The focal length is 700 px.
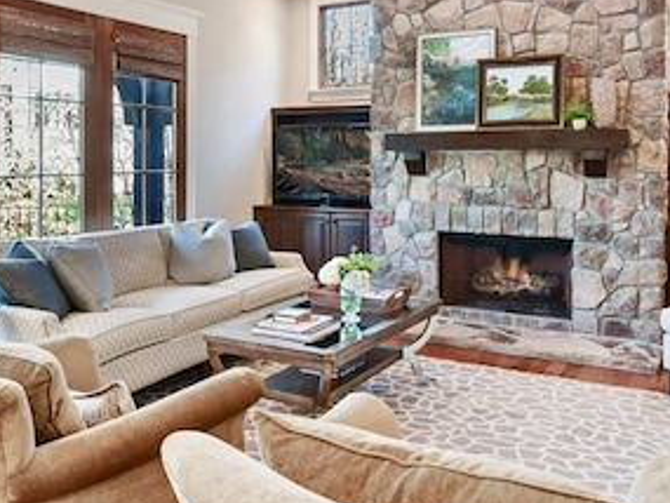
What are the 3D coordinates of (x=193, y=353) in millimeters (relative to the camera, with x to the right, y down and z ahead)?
(-844, 587, 4381)

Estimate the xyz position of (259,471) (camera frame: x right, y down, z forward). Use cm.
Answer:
(-11, 32, 110)

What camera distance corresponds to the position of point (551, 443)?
3525mm

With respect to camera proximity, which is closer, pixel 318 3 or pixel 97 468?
pixel 97 468

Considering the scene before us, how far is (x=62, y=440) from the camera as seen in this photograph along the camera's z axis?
1.85 meters

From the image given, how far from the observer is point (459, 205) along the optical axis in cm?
567

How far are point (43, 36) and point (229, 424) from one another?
3.49 metres

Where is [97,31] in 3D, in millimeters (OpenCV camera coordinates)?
(-1739, -1630, 5025)

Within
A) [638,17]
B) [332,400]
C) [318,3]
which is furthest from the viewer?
[318,3]

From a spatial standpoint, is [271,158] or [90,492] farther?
[271,158]

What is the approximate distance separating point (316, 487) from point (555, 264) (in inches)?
184

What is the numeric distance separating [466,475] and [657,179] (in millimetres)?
4349

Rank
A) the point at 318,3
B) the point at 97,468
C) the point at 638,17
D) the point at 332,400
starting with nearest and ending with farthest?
1. the point at 97,468
2. the point at 332,400
3. the point at 638,17
4. the point at 318,3

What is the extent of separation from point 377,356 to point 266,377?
0.64 meters

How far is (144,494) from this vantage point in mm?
2051

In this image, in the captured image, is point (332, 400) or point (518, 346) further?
point (518, 346)

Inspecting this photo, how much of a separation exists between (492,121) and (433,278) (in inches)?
54.9

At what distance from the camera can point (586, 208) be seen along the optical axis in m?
5.17

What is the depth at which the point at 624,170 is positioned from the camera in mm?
5005

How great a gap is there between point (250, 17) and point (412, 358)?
12.3ft

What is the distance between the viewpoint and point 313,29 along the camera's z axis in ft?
22.6

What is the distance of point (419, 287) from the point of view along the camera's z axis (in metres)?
5.88

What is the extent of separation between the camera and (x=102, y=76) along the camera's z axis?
5147mm
